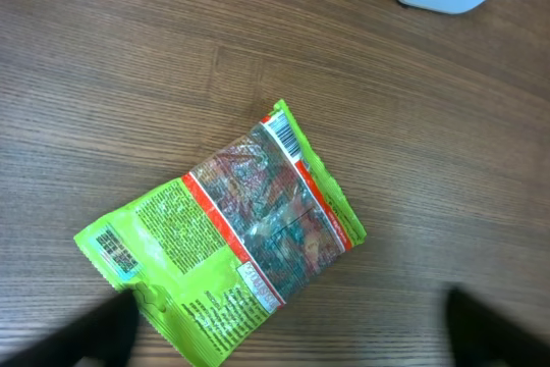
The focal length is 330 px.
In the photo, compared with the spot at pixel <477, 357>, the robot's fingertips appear higher.
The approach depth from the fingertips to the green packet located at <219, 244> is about 13.2cm.
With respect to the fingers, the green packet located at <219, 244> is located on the left.
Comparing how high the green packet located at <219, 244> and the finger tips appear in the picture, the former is higher.
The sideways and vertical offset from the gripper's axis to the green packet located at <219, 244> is 5.6cm left and 7.7cm down.
